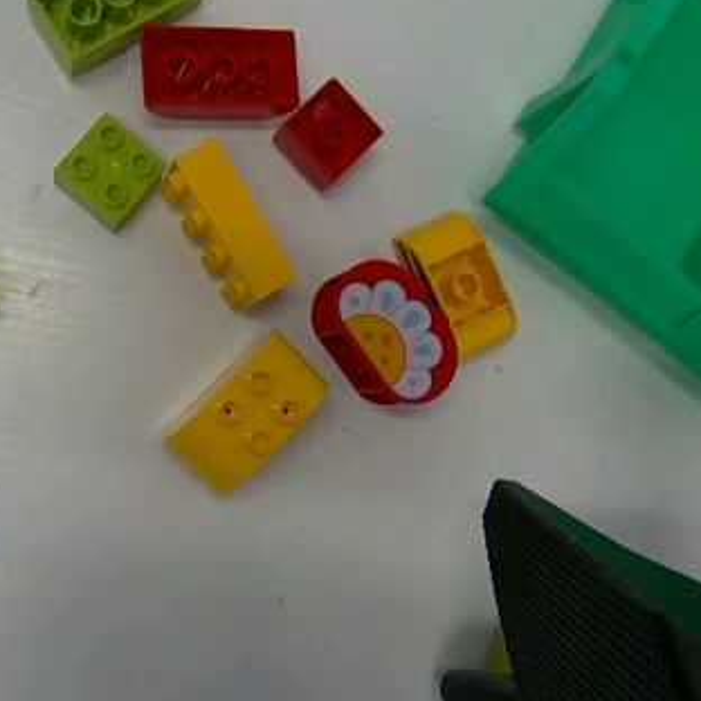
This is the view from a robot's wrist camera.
Tell me the actual length of the yellow brick located at (248, 257). Reply in plain English.
Answer: 6.2cm end to end.
Any idea how wide the yellow brick located at (248, 257) is? Reply in plain English.
Answer: Best guess: 2.9cm.
